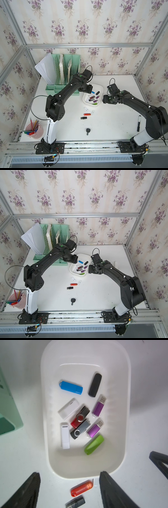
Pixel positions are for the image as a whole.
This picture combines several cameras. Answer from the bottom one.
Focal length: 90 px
Please give the horizontal and the vertical move that line up the jaws with the storage box at x=128, y=398. Right: 0.112 m, up: 0.045 m
Please give the horizontal and the vertical move that line up the jaws with the blue flash drive at x=71, y=387. Right: 0.001 m, up: 0.059 m
Please give the horizontal and the vertical move that line up the jaws with the dark flash drive at x=75, y=502. Right: 0.013 m, down: 0.211 m
